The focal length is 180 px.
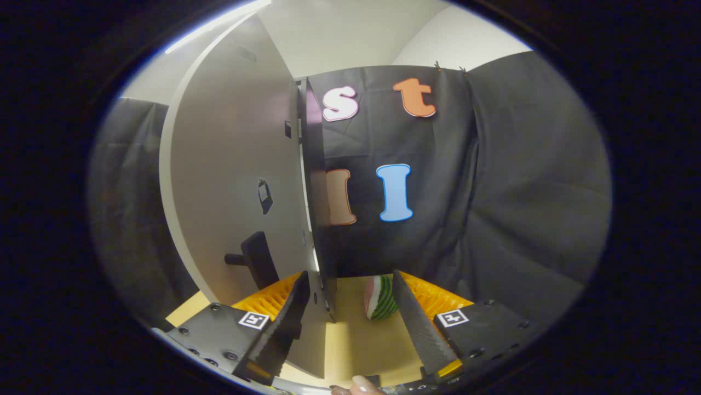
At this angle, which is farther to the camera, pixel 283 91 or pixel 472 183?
pixel 472 183

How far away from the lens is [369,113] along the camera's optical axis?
781 mm

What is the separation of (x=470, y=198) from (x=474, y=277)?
512 mm

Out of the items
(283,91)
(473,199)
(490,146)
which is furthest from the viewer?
(473,199)

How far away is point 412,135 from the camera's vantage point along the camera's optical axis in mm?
774

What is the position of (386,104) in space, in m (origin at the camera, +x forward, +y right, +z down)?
(0.754, 0.158, -0.571)

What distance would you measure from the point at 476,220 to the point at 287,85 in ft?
3.26

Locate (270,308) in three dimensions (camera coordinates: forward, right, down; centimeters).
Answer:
(8.3, -5.2, 7.2)

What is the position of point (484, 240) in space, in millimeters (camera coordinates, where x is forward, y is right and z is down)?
(711, 649, 202)

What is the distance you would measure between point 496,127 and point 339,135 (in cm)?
77.1

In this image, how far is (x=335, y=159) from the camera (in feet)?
2.81

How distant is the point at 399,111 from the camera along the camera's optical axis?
0.75 metres

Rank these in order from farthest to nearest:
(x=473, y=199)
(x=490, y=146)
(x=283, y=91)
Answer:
(x=473, y=199)
(x=490, y=146)
(x=283, y=91)

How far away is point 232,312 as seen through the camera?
0.06 meters

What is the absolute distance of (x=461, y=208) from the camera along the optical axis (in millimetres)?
818

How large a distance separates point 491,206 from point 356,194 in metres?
0.68

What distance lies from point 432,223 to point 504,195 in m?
0.41

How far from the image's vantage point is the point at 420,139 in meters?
0.77

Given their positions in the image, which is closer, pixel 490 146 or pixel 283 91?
pixel 283 91

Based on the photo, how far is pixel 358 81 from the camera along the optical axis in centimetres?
74.6

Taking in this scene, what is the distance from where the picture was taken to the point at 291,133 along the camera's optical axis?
35.4cm

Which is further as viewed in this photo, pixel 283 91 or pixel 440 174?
pixel 440 174

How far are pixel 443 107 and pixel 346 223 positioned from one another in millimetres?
861
